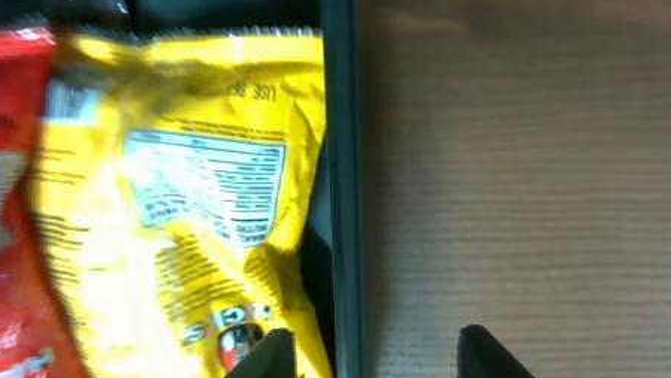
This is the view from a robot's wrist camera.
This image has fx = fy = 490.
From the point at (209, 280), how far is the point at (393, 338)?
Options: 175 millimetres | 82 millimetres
82 millimetres
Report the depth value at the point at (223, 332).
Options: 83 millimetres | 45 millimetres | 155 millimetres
155 millimetres
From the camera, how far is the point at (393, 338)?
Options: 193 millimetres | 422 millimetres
193 millimetres
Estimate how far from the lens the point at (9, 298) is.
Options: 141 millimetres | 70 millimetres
141 millimetres
